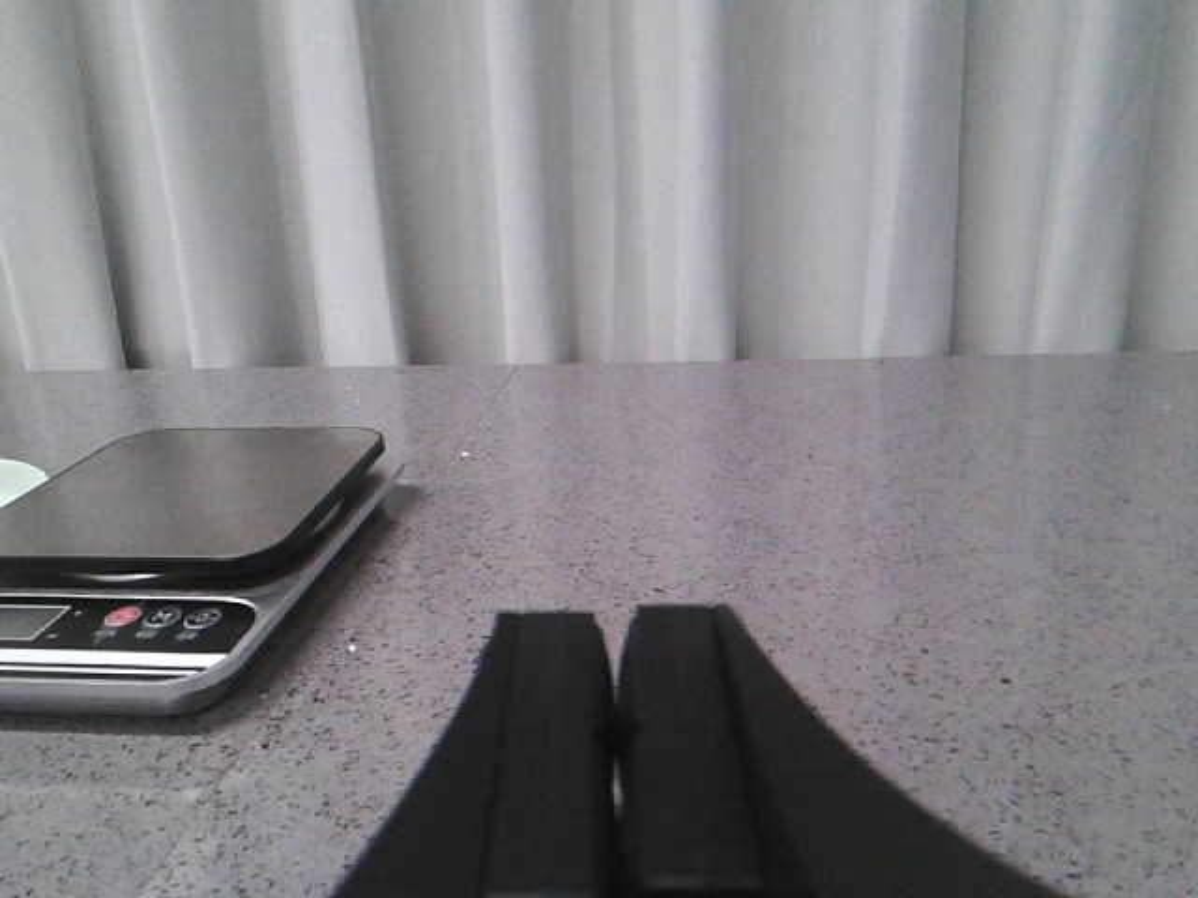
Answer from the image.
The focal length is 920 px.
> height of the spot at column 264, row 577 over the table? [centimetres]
2.4
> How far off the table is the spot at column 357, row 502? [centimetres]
2.4
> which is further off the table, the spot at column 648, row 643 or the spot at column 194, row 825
spot at column 648, row 643
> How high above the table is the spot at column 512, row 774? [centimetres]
13.4
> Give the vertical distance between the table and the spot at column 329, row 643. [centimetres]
0.0
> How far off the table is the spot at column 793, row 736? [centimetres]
13.4
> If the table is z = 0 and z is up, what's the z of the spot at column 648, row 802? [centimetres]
13.2
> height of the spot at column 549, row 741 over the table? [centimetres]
13.4
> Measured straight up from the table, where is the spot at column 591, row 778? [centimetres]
13.4
